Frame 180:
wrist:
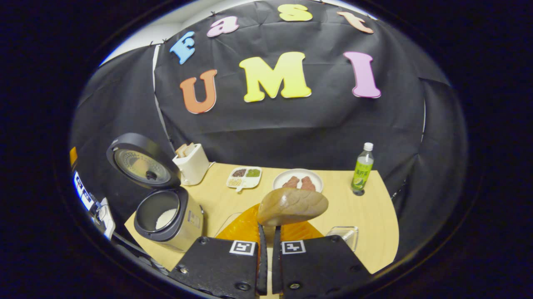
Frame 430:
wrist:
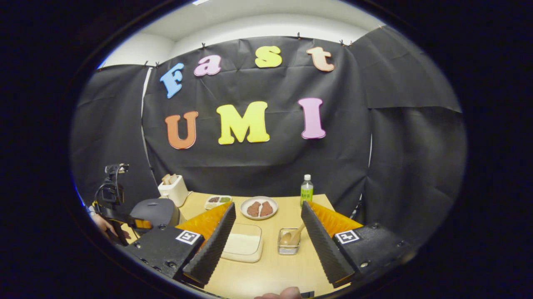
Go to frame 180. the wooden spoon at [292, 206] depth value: 67 millimeters.
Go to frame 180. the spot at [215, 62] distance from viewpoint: 574 millimeters.
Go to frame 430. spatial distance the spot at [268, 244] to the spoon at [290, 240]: 124 millimeters.
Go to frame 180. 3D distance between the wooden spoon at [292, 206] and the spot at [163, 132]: 1087 millimeters.
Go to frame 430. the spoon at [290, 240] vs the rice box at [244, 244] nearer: The spoon.
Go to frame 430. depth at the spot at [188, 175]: 914 millimeters.
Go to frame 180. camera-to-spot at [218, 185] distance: 607 millimeters.
